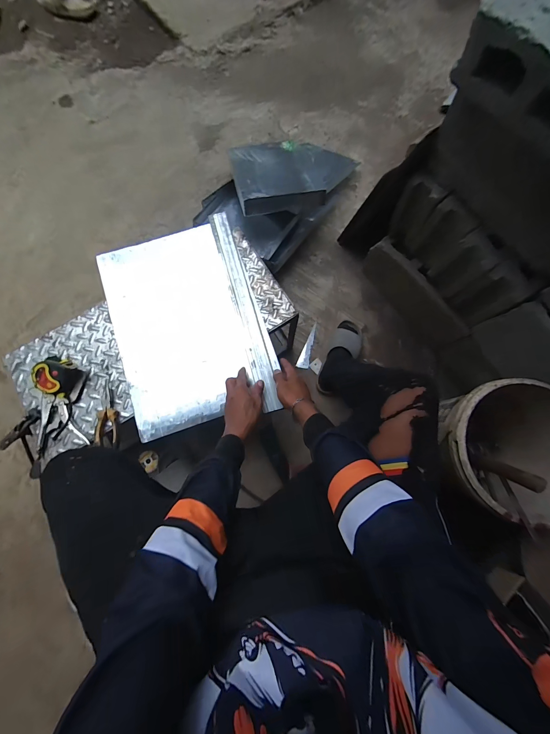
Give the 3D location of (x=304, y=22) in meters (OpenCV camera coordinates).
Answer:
(0.140, -1.646, 1.329)

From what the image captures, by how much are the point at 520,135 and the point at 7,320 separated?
1512 mm

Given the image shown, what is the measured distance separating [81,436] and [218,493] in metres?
0.420

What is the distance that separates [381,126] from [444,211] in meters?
0.841

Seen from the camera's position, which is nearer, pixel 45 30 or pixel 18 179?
pixel 18 179

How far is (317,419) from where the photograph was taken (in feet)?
1.653

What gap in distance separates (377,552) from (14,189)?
1752mm

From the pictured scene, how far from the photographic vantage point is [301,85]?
1464mm

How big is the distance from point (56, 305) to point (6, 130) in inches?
35.64

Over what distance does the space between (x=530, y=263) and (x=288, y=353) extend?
2.174 feet

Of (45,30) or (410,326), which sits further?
(45,30)

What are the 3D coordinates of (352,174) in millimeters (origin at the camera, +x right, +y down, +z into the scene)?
(325, -807, 1169)

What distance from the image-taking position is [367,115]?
4.017 feet

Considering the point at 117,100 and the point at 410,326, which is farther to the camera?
the point at 117,100

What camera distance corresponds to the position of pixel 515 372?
0.723 m

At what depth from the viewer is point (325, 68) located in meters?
1.408

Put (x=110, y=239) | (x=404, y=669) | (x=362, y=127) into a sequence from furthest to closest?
(x=362, y=127), (x=110, y=239), (x=404, y=669)

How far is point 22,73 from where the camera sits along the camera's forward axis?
1.272m

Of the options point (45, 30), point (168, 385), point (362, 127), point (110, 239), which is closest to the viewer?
point (168, 385)

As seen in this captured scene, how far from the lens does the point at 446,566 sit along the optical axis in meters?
0.266

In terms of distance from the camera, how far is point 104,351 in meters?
0.683

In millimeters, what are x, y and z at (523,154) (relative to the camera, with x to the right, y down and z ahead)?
(424, -363, 475)

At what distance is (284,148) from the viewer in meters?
1.092
